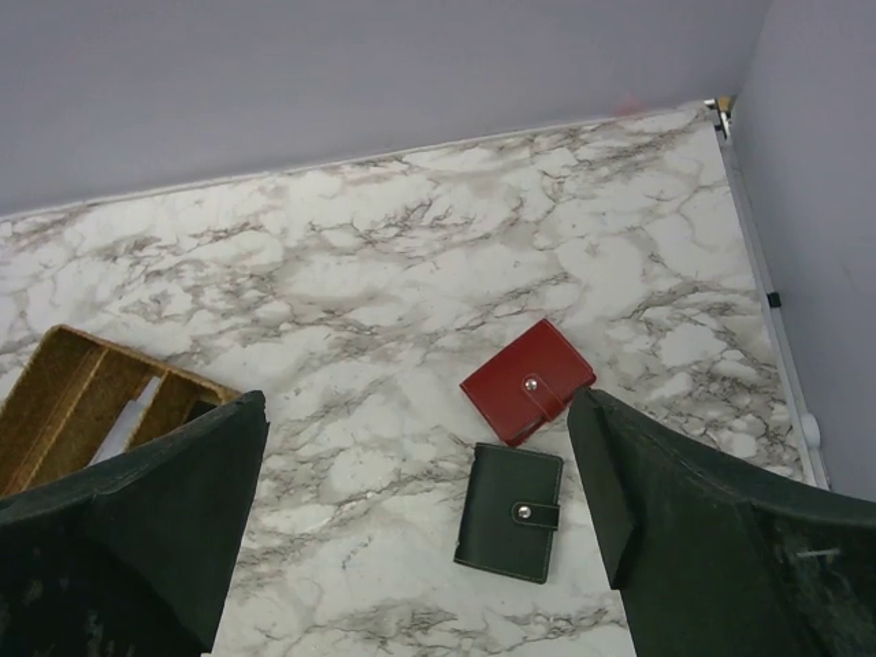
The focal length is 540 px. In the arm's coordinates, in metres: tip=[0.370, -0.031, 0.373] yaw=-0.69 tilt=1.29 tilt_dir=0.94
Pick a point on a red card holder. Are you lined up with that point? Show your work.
Red card holder: at (524, 386)
Where the gripper would land if lowered vertically: (518, 514)
Error right in the image ≈ 0.013 m
Error up in the image ≈ 0.109 m
Image right, in the arm's axes = (cos(yaw), sin(yaw)) = (cos(-0.69), sin(-0.69)) = (0.771, -0.637)
Image up, in the arm's axes = (-sin(yaw), cos(yaw)) = (0.637, 0.771)
Move = error right × image right + error up × image up = 0.013 × (0.771, -0.637) + 0.109 × (0.637, 0.771) = (0.079, 0.076) m
Target = tip + move = (0.370, -0.031) + (0.079, 0.076) = (0.449, 0.045) m
Distance to move = √(0.079² + 0.076²) = 0.110 m
Lined up (within 0.02 m)? 0.110 ≥ 0.02, so no
